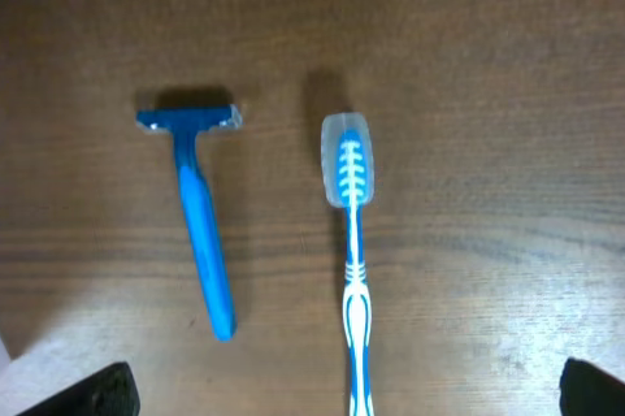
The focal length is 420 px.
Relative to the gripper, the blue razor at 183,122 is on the left.
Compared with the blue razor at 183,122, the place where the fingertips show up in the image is lower.
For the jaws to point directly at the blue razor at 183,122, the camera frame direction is up.
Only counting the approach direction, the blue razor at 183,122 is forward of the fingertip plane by 0.104 m.
